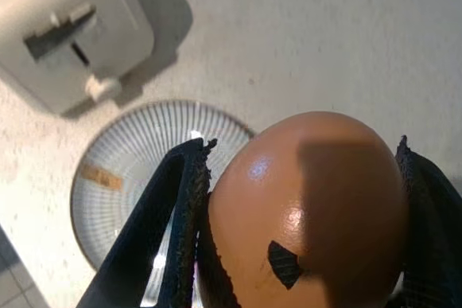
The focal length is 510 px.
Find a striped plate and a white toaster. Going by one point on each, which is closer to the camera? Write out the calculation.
Striped plate: pixel (137, 169), depth ≈ 47.9 cm
White toaster: pixel (34, 2), depth ≈ 35.0 cm
Depths: 35.0 < 47.9
Closer to the camera: white toaster
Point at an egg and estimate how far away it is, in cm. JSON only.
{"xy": [305, 240], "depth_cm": 9.1}
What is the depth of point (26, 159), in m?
0.490
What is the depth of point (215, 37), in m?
0.509
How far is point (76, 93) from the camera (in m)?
0.453
